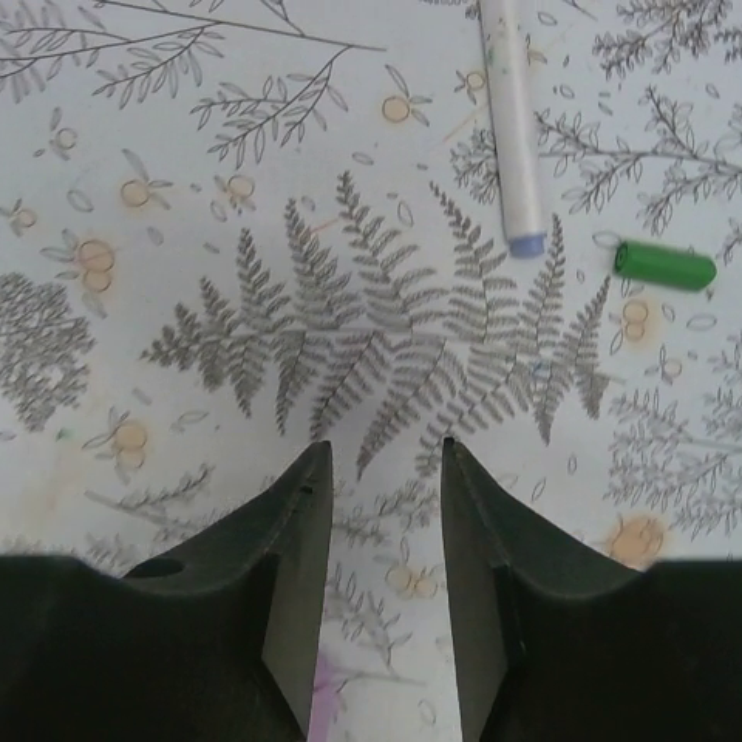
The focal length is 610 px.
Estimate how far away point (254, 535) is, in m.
0.088
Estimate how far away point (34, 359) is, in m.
0.198
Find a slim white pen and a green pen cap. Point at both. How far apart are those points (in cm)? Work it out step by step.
Slim white pen: at (507, 68), depth ≈ 19.1 cm
Green pen cap: at (656, 263), depth ≈ 19.9 cm
Offset across the image ≈ 7.8 cm
Depth offset = 19.9 − 19.1 = 0.8 cm
Straight-line distance = √(offset across the image² + depth offset²) = √(7.8² + 0.8²) = 7.8 cm
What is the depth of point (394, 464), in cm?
21.1
